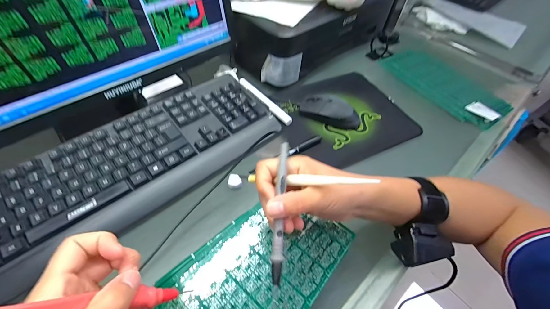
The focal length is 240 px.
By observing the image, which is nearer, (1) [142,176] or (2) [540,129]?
(1) [142,176]

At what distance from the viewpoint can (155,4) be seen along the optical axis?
1.128 feet

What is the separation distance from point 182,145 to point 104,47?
16.7cm

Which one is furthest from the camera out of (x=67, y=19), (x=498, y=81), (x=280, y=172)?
(x=498, y=81)

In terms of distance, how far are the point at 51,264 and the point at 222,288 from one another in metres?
0.153

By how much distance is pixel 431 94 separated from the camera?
520 mm

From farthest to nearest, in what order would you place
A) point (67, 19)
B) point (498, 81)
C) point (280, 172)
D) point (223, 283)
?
point (498, 81) → point (67, 19) → point (223, 283) → point (280, 172)

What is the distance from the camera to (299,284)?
0.268 m

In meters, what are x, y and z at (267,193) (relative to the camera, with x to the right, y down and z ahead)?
(-0.007, 0.038, 0.232)

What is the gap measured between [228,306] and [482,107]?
0.581m

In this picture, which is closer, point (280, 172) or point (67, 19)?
point (280, 172)

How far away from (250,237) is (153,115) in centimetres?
24.8

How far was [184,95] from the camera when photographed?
0.416 metres

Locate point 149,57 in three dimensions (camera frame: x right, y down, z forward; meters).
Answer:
(-0.196, -0.151, 0.375)

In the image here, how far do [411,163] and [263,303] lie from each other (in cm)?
32.8

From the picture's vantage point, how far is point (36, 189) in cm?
30.2

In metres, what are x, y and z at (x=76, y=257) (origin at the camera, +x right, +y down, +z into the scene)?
(-0.143, 0.074, 0.173)

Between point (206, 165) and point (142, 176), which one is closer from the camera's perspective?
point (142, 176)

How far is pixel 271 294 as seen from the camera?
0.261 m

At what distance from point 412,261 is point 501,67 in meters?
0.590

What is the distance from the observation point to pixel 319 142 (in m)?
0.423

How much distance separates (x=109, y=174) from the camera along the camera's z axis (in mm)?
323

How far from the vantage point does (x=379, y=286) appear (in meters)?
0.291
